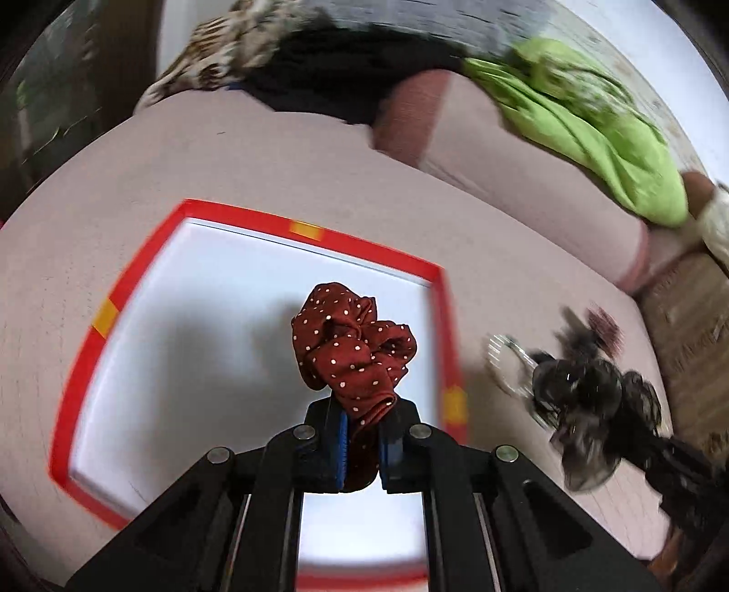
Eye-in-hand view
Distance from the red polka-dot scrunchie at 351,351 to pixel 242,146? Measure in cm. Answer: approx. 38.0 centimeters
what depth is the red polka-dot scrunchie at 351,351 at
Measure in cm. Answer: approx. 11.0 centimeters
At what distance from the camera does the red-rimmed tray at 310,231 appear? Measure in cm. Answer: approx. 23.7 centimeters
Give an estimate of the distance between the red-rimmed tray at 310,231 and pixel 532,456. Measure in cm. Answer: approx. 29.7 centimeters
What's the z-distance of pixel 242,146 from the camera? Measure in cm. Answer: approx. 33.7 centimeters
